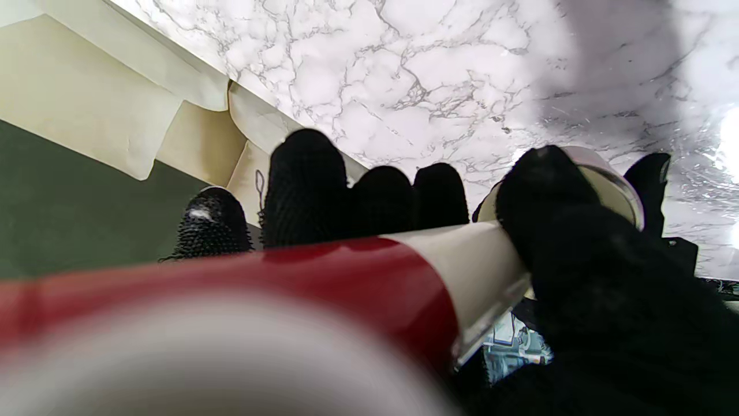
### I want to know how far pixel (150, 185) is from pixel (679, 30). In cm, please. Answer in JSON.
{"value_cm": 63.3}

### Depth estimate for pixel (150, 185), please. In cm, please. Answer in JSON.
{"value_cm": 50.0}

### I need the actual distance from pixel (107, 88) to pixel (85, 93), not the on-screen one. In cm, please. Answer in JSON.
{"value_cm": 2.8}

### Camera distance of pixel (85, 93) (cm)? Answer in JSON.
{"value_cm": 42.8}

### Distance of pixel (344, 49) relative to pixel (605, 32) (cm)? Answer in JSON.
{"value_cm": 22.5}

